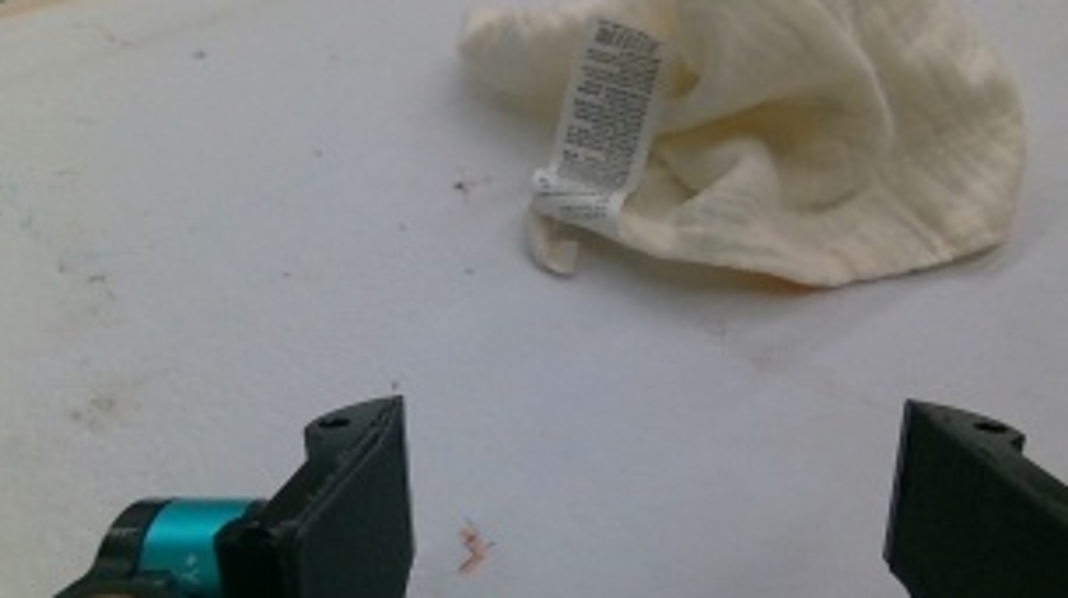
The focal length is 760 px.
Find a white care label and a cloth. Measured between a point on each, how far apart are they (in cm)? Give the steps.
White care label: at (600, 117), depth: about 22.6 cm
Cloth: at (817, 141), depth: about 22.5 cm
Difference in the image plane: about 6.5 cm
Depth difference = 22.6 - 22.5 = 0.1 cm
Total distance = sqrt(difference in the image plane^2 + depth difference^2) = sqrt(6.5^2 + 0.1^2) = 6.5 cm
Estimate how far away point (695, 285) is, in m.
0.225
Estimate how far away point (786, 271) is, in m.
0.219
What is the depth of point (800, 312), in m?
0.217
